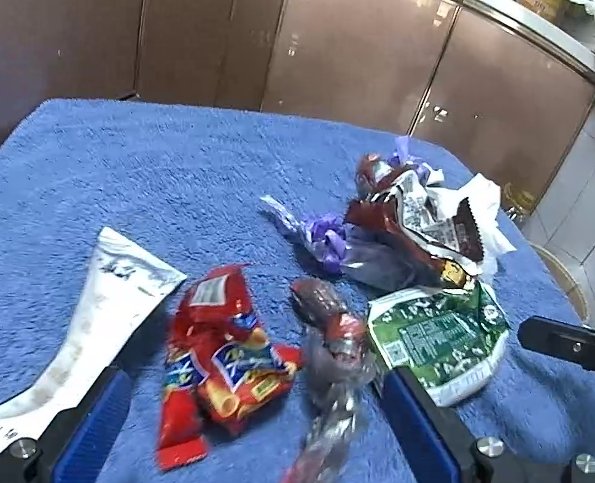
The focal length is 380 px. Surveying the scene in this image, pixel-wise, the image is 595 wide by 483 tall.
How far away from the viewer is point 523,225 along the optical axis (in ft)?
3.178

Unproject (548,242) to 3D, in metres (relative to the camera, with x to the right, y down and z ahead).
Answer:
(0.683, -0.011, 0.860)

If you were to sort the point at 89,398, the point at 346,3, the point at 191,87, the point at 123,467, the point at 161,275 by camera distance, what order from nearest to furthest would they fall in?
the point at 89,398
the point at 123,467
the point at 161,275
the point at 191,87
the point at 346,3

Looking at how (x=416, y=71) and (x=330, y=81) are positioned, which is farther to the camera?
(x=330, y=81)

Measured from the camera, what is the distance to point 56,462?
5.8 cm

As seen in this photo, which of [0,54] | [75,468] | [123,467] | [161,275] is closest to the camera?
[75,468]

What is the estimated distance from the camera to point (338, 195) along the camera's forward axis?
1.174 ft

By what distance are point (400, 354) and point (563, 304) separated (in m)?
0.284

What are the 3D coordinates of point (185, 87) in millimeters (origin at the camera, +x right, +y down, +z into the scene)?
(-211, -304, 668)

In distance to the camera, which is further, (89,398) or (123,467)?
(123,467)

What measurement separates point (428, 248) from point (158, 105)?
0.344m

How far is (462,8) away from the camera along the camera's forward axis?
76.7 centimetres

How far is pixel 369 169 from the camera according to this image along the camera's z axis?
31.6cm

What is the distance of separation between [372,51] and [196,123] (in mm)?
721

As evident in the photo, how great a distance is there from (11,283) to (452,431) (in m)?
0.249

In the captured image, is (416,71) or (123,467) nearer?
(123,467)

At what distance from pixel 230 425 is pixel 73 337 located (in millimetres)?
84

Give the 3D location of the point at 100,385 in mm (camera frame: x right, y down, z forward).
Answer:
(-55, 40, 89)

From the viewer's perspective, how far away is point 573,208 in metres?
0.779

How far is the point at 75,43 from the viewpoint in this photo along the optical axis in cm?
36.3

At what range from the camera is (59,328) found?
0.181 m

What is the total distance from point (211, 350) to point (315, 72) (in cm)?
100.1

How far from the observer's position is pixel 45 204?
24.8cm
